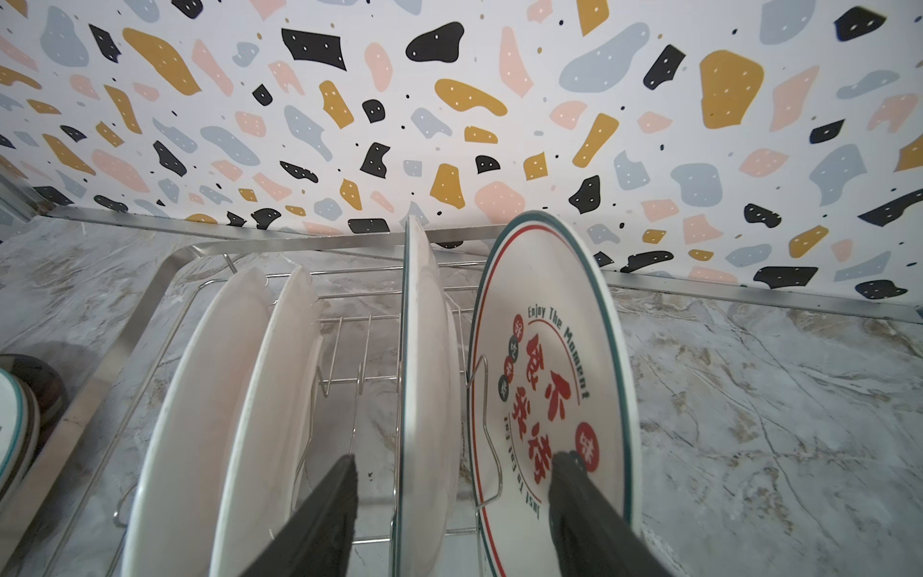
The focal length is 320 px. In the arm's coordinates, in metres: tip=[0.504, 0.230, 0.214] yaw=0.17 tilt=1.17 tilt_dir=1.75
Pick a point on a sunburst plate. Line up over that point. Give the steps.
Sunburst plate: pixel (425, 399)
Where the gripper would land: (453, 486)
Gap right in the image ≈ -0.007 m
Gap up in the image ≈ 0.016 m
Image right, in the arm's axes = (cos(yaw), sin(yaw)) = (cos(0.17), sin(0.17)) = (0.986, 0.169)
Image up, in the arm's axes = (-sin(yaw), cos(yaw)) = (-0.169, 0.986)
Move = gap right × image right + gap up × image up = -0.007 × (0.986, 0.169) + 0.016 × (-0.169, 0.986) = (-0.010, 0.015) m
Goal = tip + move = (0.504, 0.230) + (-0.010, 0.015) = (0.494, 0.245) m
Distance to move = √((-0.010)² + 0.015²) = 0.018 m
Lined up already (within 0.02 m)? 0.018 < 0.02, so yes
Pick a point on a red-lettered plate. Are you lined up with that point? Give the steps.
Red-lettered plate: pixel (549, 350)
Where the gripper would land: (453, 486)
Gap right in the image ≈ 0.053 m
Gap up in the image ≈ 0.068 m
Image right, in the arm's axes = (cos(yaw), sin(yaw)) = (cos(0.17), sin(0.17)) = (0.986, 0.169)
Image up, in the arm's axes = (-sin(yaw), cos(yaw)) = (-0.169, 0.986)
Move = gap right × image right + gap up × image up = 0.053 × (0.986, 0.169) + 0.068 × (-0.169, 0.986) = (0.041, 0.076) m
Goal = tip + move = (0.504, 0.230) + (0.041, 0.076) = (0.545, 0.306) m
Distance to move = √(0.041² + 0.076²) = 0.086 m
Lined up (within 0.02 m)? 0.086 ≥ 0.02, so no
